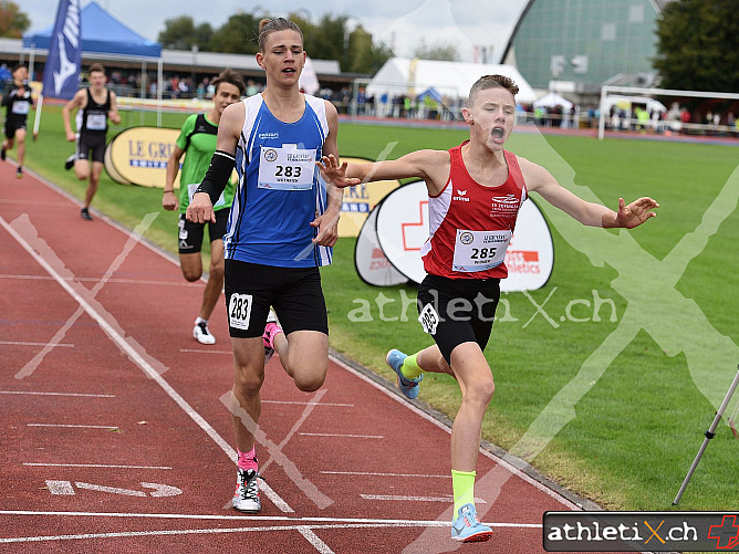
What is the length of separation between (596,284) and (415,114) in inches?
1964

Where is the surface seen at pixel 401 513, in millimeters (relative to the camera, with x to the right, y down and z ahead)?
(168, 1262, 5576)

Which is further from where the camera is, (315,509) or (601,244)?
(601,244)

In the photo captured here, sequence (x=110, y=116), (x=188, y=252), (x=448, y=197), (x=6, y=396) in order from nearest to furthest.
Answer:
(x=448, y=197)
(x=6, y=396)
(x=188, y=252)
(x=110, y=116)

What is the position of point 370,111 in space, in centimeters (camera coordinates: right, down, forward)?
(4, -1020, 6432)

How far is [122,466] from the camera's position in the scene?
6.06m

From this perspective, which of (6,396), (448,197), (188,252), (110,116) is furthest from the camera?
(110,116)

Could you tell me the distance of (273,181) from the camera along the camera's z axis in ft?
17.4

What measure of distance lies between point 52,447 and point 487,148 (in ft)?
10.5

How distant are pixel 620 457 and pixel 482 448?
897 mm

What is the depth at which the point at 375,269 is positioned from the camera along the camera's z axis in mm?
12977

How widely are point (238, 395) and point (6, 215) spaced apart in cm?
1331

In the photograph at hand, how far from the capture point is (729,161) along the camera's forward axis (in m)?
41.1

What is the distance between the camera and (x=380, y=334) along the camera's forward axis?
34.3ft

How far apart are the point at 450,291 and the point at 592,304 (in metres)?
7.46

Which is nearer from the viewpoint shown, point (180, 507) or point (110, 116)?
point (180, 507)

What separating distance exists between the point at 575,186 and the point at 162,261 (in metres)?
15.6

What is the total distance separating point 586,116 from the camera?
6786 centimetres

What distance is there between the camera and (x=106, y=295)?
11630 millimetres

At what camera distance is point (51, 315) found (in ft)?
34.2

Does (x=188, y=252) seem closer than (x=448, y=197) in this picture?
No

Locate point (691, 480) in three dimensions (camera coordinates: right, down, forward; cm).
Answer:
(199, 126, 642)

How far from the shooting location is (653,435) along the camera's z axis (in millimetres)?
7405
